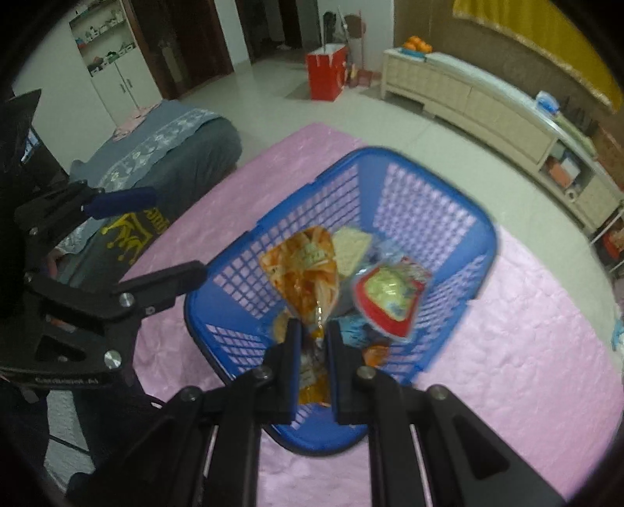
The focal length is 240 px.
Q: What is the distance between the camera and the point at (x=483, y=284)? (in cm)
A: 16.2
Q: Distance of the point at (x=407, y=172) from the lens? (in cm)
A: 23.2
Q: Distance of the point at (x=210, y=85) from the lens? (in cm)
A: 191.3
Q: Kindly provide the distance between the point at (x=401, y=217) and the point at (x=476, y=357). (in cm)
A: 21.5
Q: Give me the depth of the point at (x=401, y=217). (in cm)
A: 28.6
